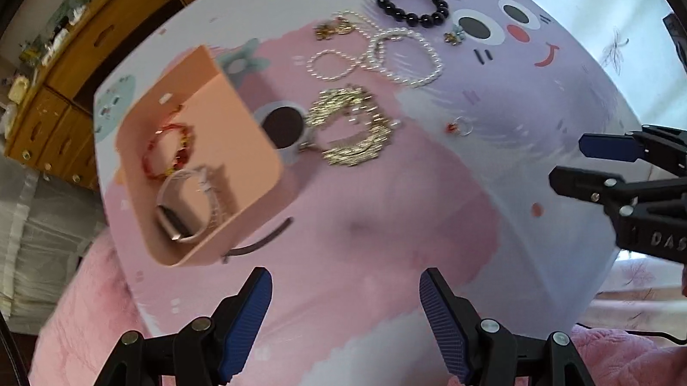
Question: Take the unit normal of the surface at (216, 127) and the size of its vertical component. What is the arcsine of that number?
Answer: about 89°

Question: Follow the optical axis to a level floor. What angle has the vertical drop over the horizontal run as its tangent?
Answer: about 75°

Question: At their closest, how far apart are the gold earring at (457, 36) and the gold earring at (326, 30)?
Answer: about 10cm

